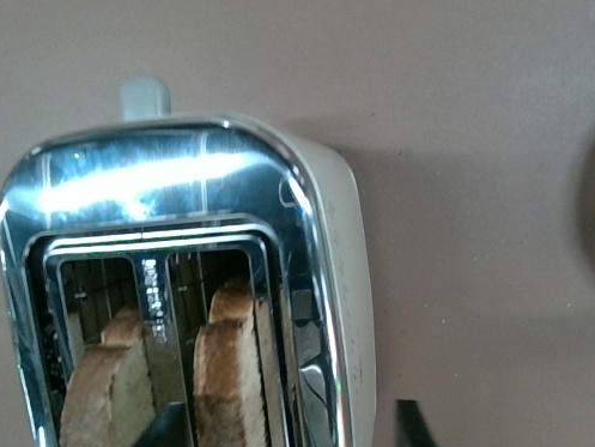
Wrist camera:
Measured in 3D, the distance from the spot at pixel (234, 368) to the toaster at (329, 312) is 45 mm.
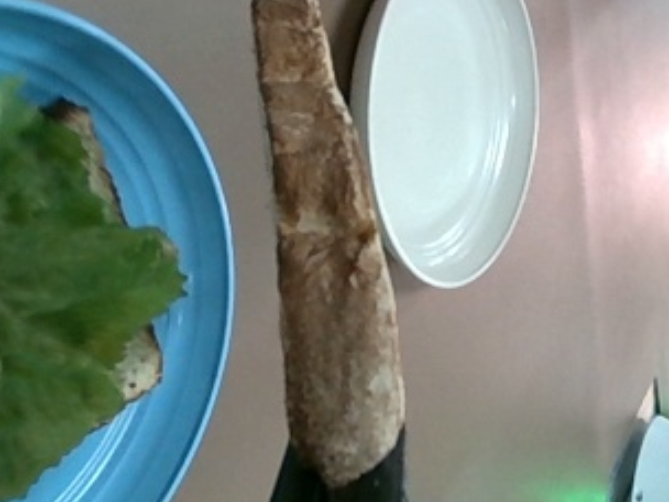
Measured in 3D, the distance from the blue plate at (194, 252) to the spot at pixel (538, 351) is 413 mm.
